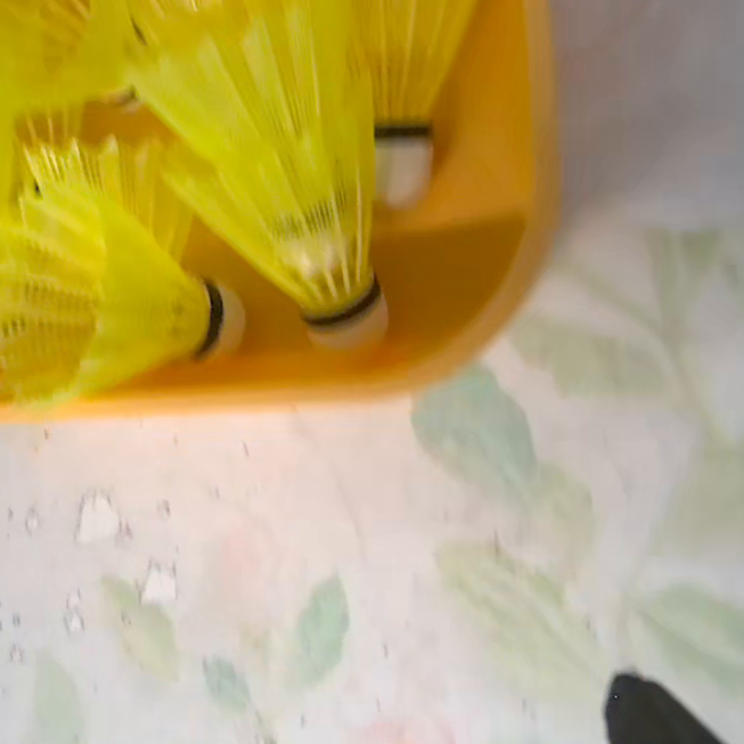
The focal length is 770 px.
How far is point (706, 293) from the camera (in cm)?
21.9
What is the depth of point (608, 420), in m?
0.225
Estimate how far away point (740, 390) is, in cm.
21.2
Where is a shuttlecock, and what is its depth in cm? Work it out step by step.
Pixel: (258, 91)
Opposite edges: (178, 192), (373, 151)
Span in the image = sqrt((373 - 178)^2 + (192 - 151)^2) = 199 px
True span: about 5.4 cm
Depth = focal length * true span / span in the image = 770 * 5.4 / 199 = 20.9 cm
